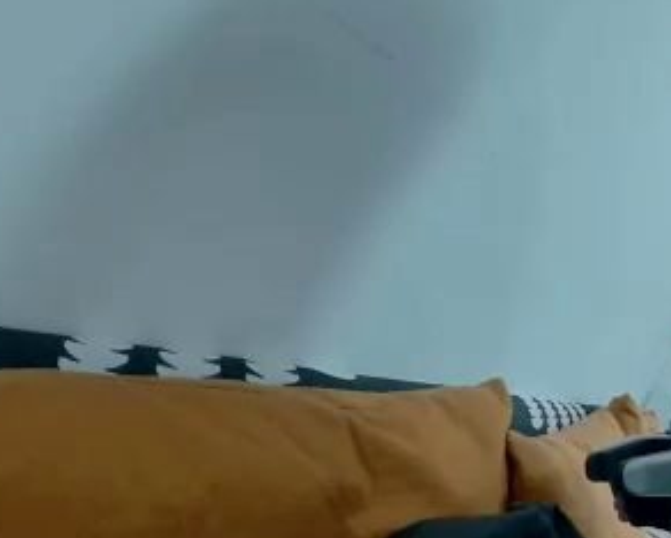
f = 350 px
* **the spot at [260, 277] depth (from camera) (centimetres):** 32.0
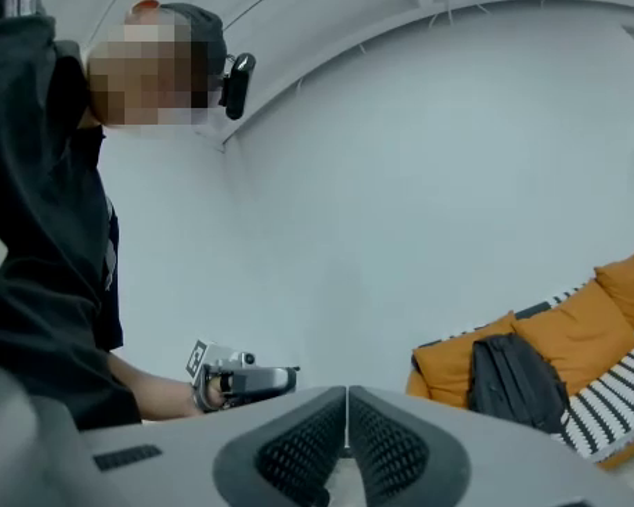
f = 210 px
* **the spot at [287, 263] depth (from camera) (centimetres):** 146.6
